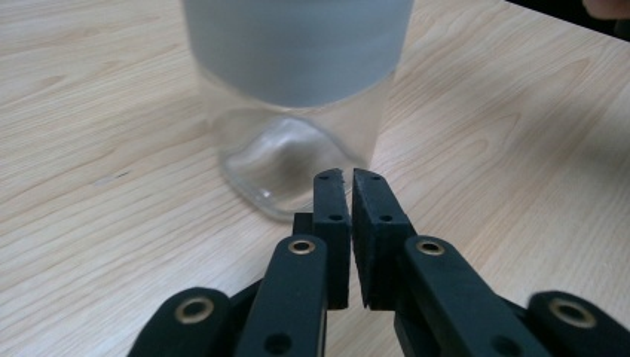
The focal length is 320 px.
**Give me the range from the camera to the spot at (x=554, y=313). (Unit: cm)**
5.6 cm

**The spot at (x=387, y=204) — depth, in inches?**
3.5 in

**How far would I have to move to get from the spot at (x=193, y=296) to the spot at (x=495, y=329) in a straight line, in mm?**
51 mm

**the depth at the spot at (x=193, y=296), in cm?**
5.9 cm

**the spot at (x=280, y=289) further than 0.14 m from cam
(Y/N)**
N

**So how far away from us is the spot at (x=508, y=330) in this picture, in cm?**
5.0 cm

